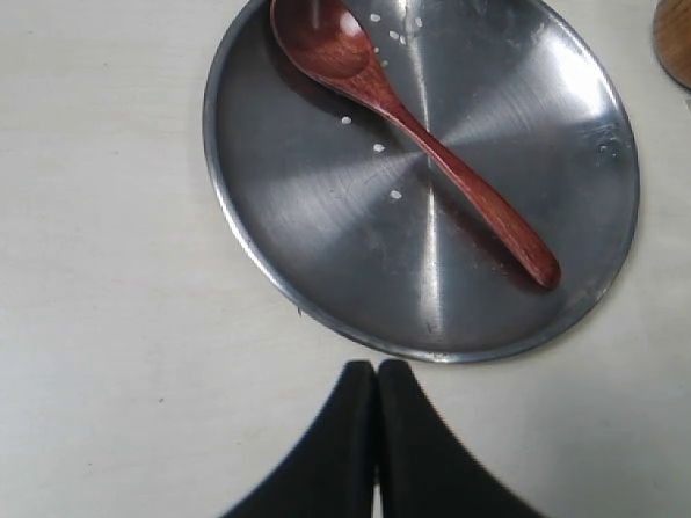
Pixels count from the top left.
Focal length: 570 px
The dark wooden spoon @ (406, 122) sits 16.0 cm from the gripper's fingertips.
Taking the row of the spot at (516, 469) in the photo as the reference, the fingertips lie above it.
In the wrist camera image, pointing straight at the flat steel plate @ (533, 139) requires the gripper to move up.
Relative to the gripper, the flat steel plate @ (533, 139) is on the right.
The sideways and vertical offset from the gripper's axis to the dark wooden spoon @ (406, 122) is 1.5 cm right and 3.7 cm up.
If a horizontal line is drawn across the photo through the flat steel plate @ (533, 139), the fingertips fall below it.
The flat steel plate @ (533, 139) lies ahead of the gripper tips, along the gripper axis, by 17.9 cm.
